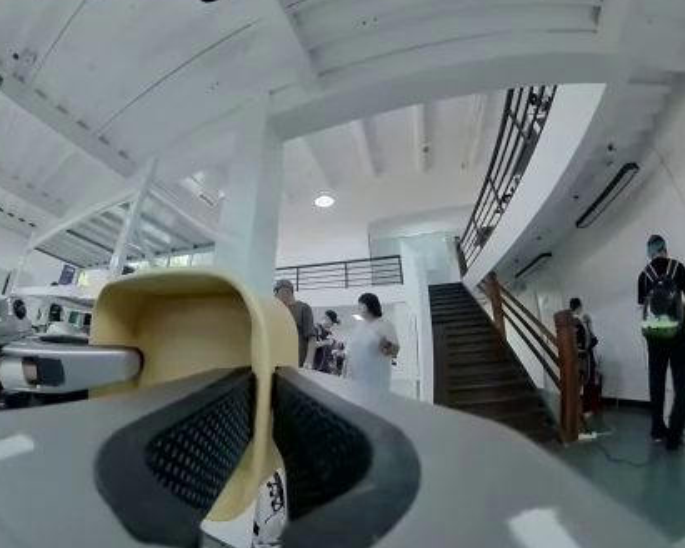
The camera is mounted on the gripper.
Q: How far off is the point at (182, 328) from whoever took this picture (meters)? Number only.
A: 0.15
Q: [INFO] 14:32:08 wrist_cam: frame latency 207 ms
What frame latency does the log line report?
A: The log line reports a frame latency of 207 ms.
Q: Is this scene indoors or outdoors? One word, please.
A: Indoors
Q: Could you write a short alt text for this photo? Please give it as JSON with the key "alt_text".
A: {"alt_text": "A gripper holding a yellow container in a white-walled hall with a dark staircase and several people"}
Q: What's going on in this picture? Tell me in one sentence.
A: A gripper grasps the edge of a pale yellow container inside a bright, white building, while several people stand in the background near a staircase.
